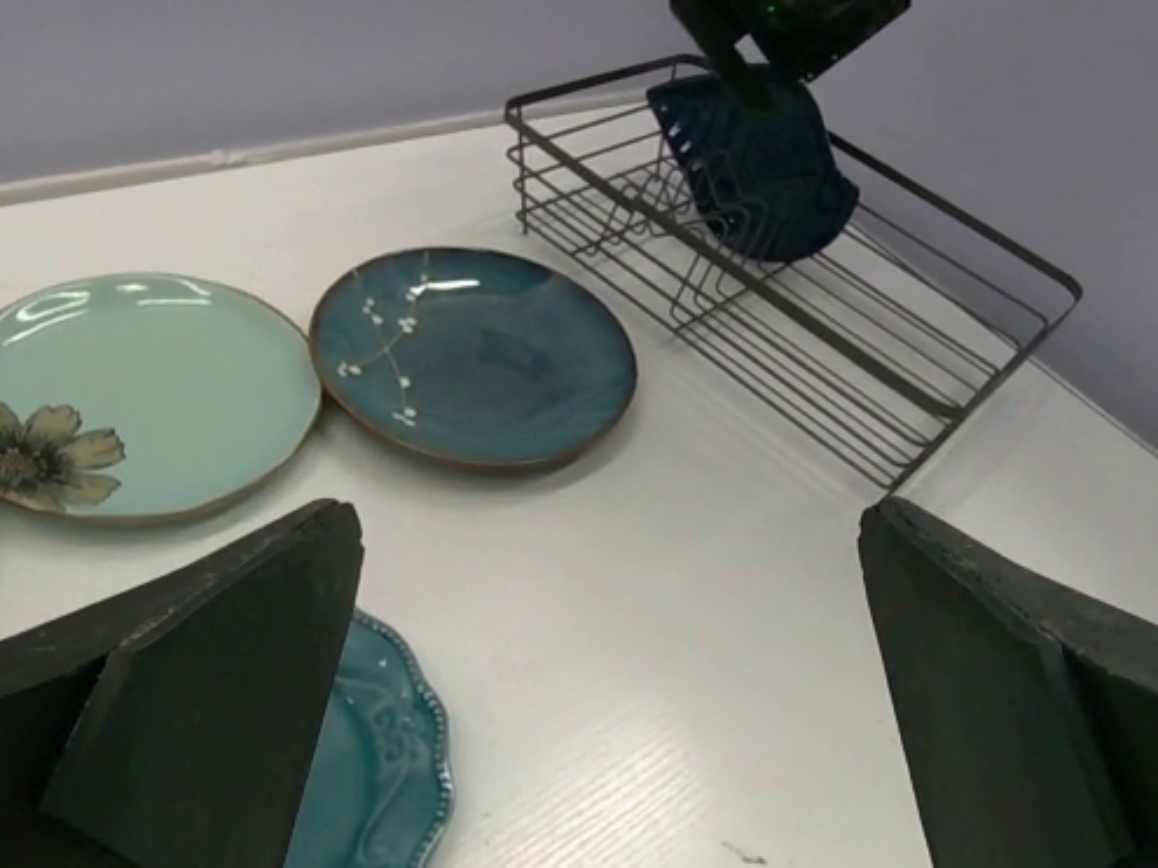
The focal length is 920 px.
To remove the pale mint plate near <127, 396> from the shot by discarding one half, right or left, which half goes?
left
If the goal is to get the brown flower near <38, 466> farther from the photo's vertical midline, should I tap its right or left side?
right
If the rack near <932, 326> were nudged toward the picture's centre line, which way would it travel, right or left?
left
